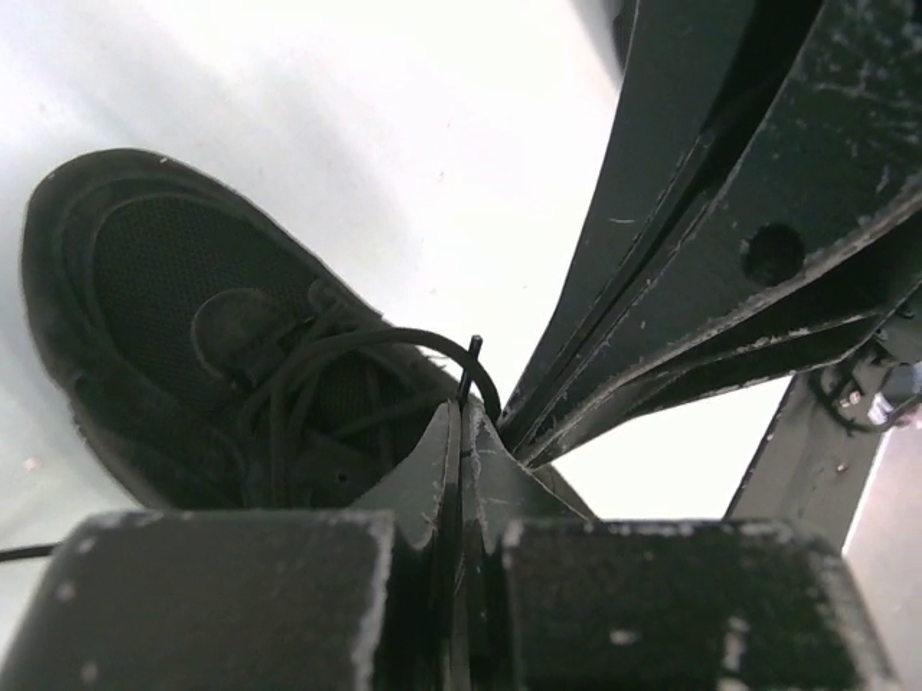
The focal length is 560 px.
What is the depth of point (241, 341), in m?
0.17
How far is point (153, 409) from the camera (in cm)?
16.7
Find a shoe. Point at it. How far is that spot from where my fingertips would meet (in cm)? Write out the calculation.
Where the fingertips would meet: pixel (459, 416), depth ≈ 14.9 cm
Shoe: pixel (228, 377), depth ≈ 16.5 cm
Forward = object depth − fingertip depth = 16.5 − 14.9 = 1.6 cm
Right of the fingertips ≈ -6.8 cm
Down from the fingertips ≈ -0.9 cm
Straight-line distance = √(forward² + right² + down²) = √(1.6² + (-6.8)² + (-0.9)²) = 7.0 cm
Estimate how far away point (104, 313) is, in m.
0.16
